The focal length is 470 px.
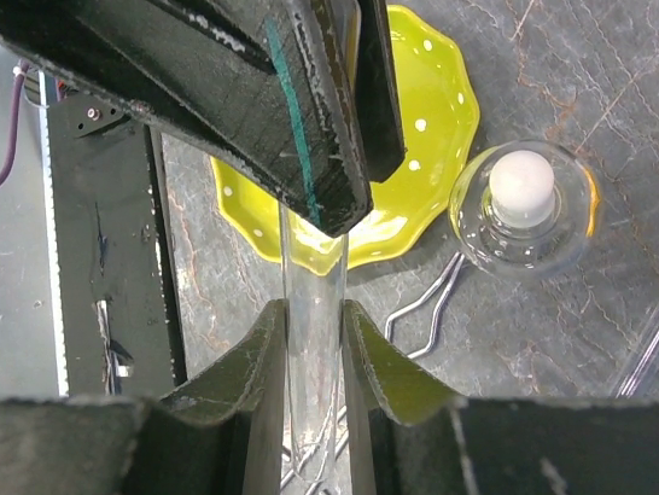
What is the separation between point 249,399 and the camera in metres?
0.079

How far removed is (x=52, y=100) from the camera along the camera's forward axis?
467 mm

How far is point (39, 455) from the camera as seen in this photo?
31 millimetres

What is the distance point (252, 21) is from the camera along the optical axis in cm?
7.9

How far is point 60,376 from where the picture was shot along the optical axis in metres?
0.416

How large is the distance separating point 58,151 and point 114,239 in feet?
0.391

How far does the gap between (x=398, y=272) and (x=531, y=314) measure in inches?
3.42

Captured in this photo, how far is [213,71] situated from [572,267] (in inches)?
10.36

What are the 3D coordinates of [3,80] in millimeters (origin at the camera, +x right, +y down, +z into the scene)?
(-357, -183, 507)

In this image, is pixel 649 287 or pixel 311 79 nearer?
pixel 311 79

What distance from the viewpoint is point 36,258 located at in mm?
448

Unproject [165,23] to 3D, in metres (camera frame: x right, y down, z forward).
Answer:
(-0.030, -0.040, 0.085)

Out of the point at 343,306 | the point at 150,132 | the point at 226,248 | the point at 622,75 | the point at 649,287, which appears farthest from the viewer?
the point at 150,132

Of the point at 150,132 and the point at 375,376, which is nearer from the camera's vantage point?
the point at 375,376

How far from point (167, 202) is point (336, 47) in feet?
1.173

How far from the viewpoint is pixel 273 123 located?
9.1 centimetres

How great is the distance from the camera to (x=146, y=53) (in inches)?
3.56

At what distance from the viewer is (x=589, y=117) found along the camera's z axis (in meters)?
0.292

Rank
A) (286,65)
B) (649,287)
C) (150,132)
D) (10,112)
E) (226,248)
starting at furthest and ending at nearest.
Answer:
(10,112) → (150,132) → (226,248) → (649,287) → (286,65)

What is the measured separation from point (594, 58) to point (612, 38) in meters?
0.016

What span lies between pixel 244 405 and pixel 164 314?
1.100 ft

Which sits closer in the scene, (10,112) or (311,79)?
(311,79)

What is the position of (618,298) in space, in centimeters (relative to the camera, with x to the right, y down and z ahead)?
(16.8, 3.0, 27.4)
